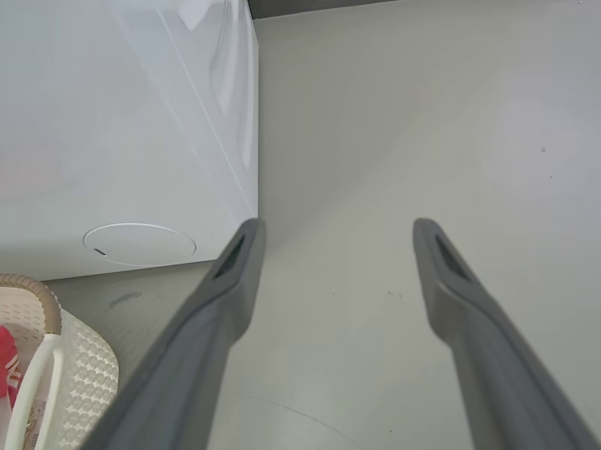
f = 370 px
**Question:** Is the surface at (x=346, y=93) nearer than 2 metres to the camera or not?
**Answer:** Yes

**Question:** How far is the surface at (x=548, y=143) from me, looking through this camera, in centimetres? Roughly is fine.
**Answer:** Depth: 53 centimetres.

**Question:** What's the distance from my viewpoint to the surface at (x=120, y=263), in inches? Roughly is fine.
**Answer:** Somewhere near 18 inches.

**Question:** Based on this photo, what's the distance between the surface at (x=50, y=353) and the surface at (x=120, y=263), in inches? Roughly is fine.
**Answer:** I'd say 6 inches.

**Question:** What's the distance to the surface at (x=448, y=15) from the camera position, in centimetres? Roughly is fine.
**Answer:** I'd say 73 centimetres.

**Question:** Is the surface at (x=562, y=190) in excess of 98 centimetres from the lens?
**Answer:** No

